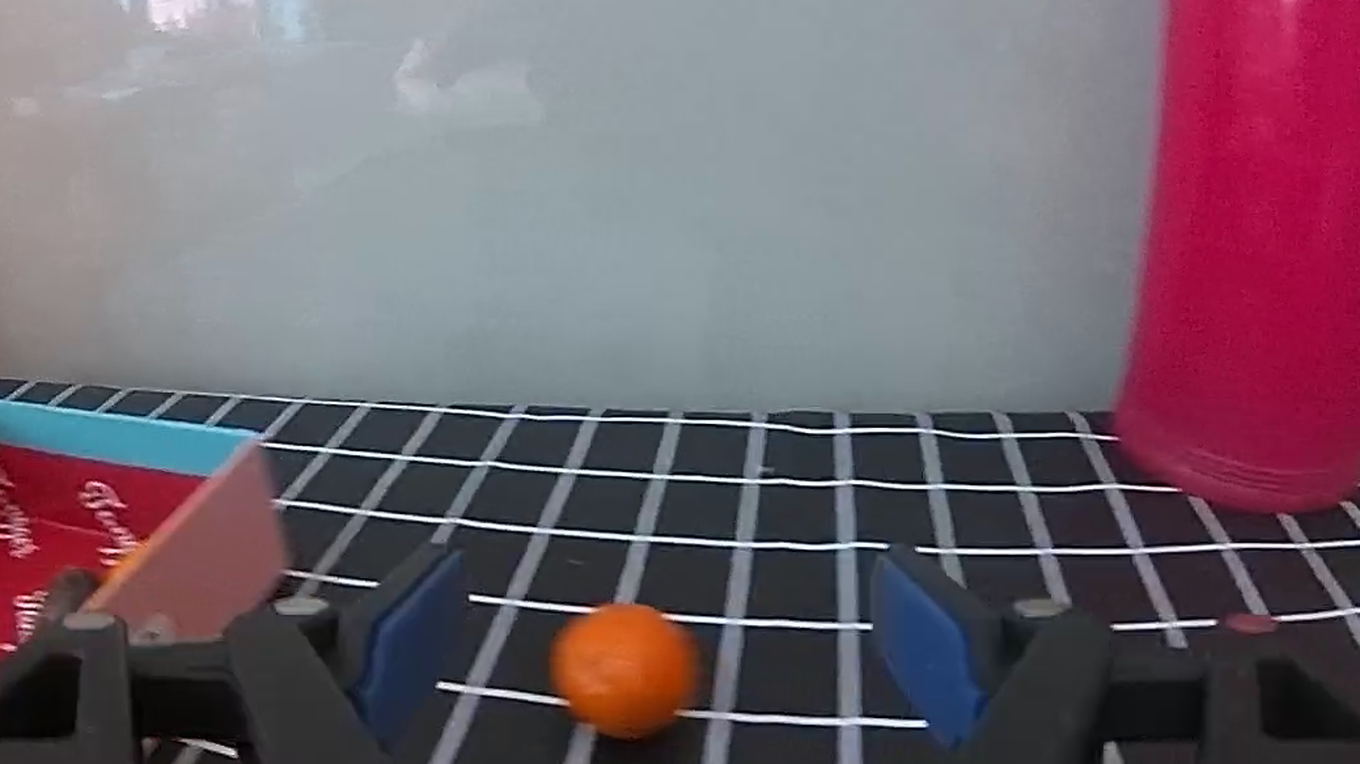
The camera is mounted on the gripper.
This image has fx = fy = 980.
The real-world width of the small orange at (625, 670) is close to 4.1 cm.
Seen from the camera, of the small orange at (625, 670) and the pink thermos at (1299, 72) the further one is the pink thermos.
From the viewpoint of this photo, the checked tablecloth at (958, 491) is 39.6 cm away.
